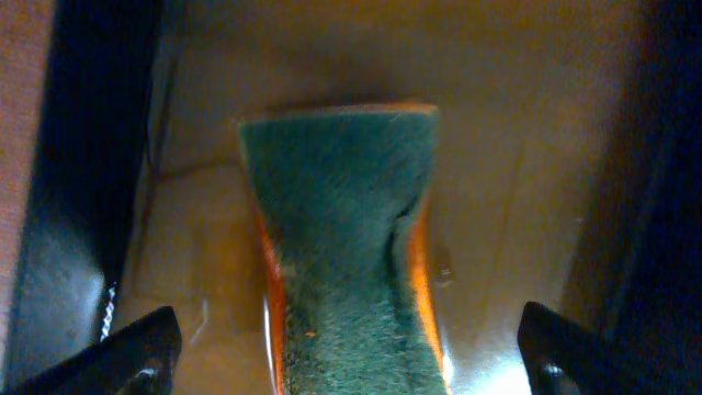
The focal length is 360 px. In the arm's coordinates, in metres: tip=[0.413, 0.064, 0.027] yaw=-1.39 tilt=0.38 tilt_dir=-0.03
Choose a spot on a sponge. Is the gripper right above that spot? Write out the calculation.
Sponge: pixel (337, 160)
Going straight down, the gripper lands at: (343, 299)
Error right in the picture ≈ -0.003 m
Error up in the picture ≈ 0.044 m
Picture right, in the arm's axes = (cos(yaw), sin(yaw)) = (cos(-1.39), sin(-1.39)) = (0.180, -0.984)
Picture up, in the arm's axes = (-sin(yaw), cos(yaw)) = (0.984, 0.180)
Move = error right · picture right + error up · picture up = -0.003 · (0.180, -0.984) + 0.044 · (0.984, 0.180) = (0.043, 0.011) m
Goal = tip + move = (0.413, 0.064) + (0.043, 0.011) = (0.456, 0.075) m
Distance to move = √(0.043² + 0.011²) = 0.044 m
Lined up (within 0.02 m)? 0.044 ≥ 0.02, so no
